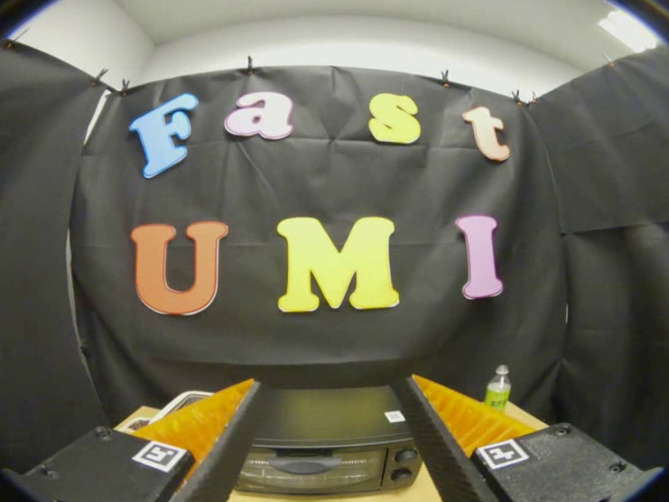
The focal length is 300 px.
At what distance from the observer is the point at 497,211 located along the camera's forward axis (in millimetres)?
897

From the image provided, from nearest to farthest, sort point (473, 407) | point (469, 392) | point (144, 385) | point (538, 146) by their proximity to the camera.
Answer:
point (473, 407), point (144, 385), point (469, 392), point (538, 146)

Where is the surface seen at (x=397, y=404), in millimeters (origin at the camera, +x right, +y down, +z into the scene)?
(117, 317, 462)

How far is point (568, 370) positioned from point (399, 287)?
81.5 centimetres

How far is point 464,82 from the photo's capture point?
1056 millimetres

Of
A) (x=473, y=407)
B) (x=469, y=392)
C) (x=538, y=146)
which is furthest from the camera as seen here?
(x=538, y=146)

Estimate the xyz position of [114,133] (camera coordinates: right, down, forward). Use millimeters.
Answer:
(-844, -550, 816)

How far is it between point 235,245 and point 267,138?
0.421m

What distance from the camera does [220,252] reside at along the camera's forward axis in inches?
31.14

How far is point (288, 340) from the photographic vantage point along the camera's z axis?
74.3 centimetres

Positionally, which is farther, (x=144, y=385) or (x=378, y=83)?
(x=378, y=83)

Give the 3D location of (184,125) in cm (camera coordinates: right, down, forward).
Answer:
(-53.0, -52.6, 87.3)

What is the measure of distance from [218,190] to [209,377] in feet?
2.066

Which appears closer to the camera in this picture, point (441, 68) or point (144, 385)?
point (144, 385)

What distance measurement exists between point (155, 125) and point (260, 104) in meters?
0.405

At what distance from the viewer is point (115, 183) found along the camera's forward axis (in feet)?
2.582

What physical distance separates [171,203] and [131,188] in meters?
0.190

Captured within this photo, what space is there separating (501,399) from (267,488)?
20.71 inches

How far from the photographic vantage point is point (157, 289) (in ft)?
2.402

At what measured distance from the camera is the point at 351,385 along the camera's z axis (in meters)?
0.723

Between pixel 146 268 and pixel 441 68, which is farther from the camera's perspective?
pixel 441 68

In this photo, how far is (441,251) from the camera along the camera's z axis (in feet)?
2.805

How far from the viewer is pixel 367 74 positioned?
39.29 inches
